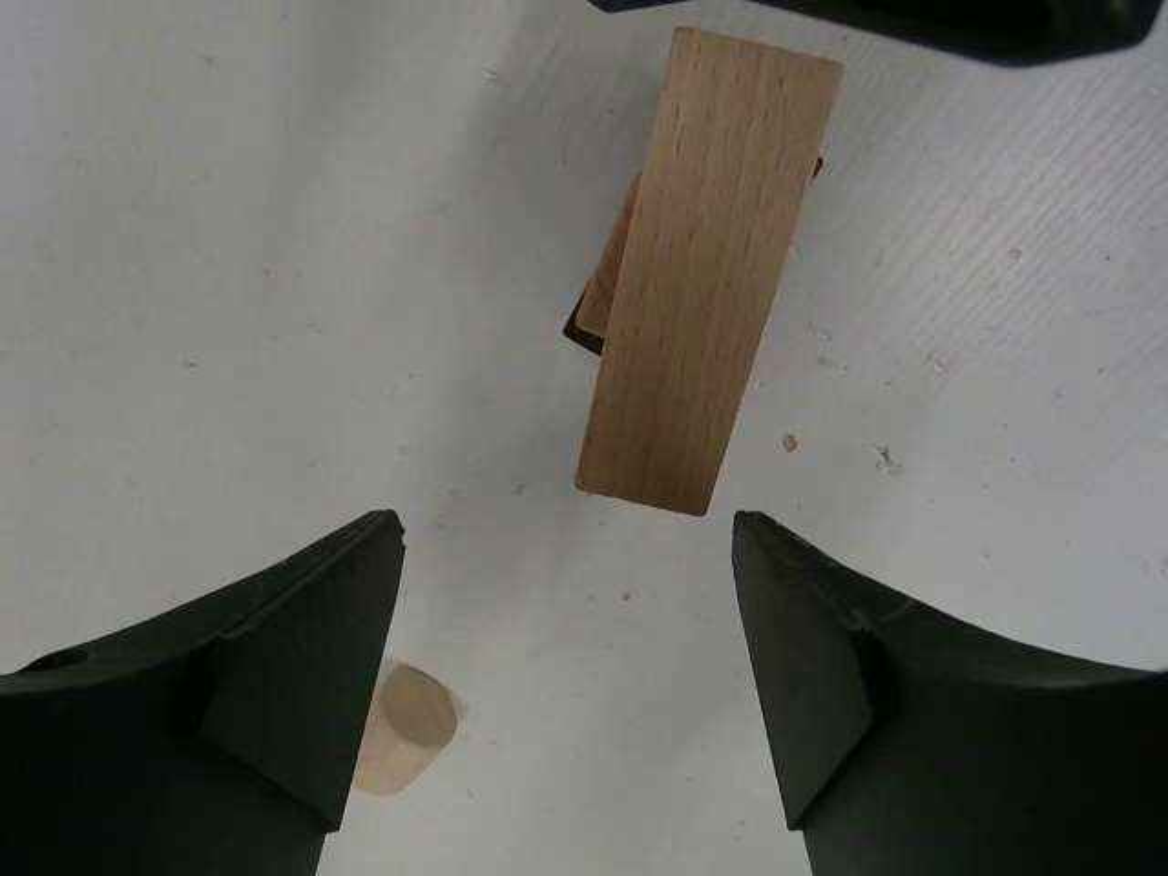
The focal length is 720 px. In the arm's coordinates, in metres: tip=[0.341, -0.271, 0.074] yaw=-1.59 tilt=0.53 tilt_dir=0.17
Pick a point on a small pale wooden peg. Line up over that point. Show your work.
Small pale wooden peg: pixel (406, 727)
Spot straight below the gripper: (590, 432)
Error right in the picture ≈ -0.057 m
Error up in the picture ≈ -0.094 m
Picture right, in the arm's axes = (cos(yaw), sin(yaw)) = (cos(-1.59), sin(-1.59)) = (-0.019, -1.000)
Picture up, in the arm's axes = (-sin(yaw), cos(yaw)) = (1.000, -0.019)
Move = error right × picture right + error up × picture up = -0.057 × (-0.019, -1.000) + (-0.094) × (1.000, -0.019) = (-0.093, 0.059) m
Goal = tip + move = (0.341, -0.271) + (-0.093, 0.059) = (0.248, -0.212) m
Length of the move = √((-0.093)² + 0.059²) = 0.110 m
Lined up to begin with (within 0.02 m)? 0.110 ≥ 0.02, so no
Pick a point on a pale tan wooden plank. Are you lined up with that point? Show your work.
Pale tan wooden plank: pixel (712, 274)
Spot straight below the gripper: (590, 432)
Error right in the picture ≈ 0.027 m
Error up in the picture ≈ 0.055 m
Picture right, in the arm's axes = (cos(yaw), sin(yaw)) = (cos(-1.59), sin(-1.59)) = (-0.019, -1.000)
Picture up, in the arm's axes = (-sin(yaw), cos(yaw)) = (1.000, -0.019)
Move = error right × picture right + error up × picture up = 0.027 × (-0.019, -1.000) + 0.055 × (1.000, -0.019) = (0.054, -0.028) m
Goal = tip + move = (0.341, -0.271) + (0.054, -0.028) = (0.395, -0.299) m
Length of the move = √(0.054² + (-0.028)²) = 0.061 m
Lined up (within 0.02 m)? 0.061 ≥ 0.02, so no
